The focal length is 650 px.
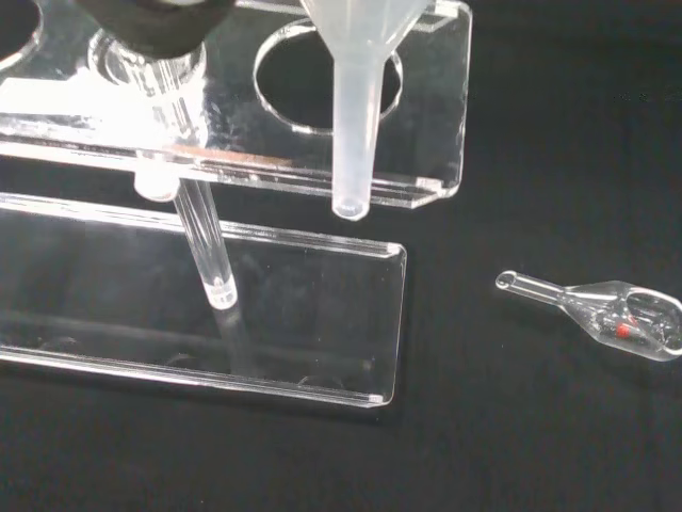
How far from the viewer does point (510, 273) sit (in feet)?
1.223

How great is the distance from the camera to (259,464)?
325 millimetres

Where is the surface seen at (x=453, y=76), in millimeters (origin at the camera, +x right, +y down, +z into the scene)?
(34, -56, 201)

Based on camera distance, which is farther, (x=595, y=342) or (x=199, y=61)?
(x=595, y=342)

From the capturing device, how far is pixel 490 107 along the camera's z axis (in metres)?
0.437

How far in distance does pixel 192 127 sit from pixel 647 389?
0.284 meters

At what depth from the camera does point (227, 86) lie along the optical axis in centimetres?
19.6

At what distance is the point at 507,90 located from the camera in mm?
444

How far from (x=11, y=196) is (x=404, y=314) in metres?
0.242

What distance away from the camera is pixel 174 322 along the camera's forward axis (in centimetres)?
35.6

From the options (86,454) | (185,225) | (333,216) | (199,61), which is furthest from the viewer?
(333,216)

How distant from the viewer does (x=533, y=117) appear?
0.434 m

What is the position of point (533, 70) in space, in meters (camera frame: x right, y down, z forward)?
(0.131, -0.129, 0.453)

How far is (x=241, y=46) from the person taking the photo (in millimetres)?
204

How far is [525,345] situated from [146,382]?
205 millimetres

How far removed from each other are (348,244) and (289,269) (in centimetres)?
3.9

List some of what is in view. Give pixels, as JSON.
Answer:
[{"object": "stem", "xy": [356, 128]}]
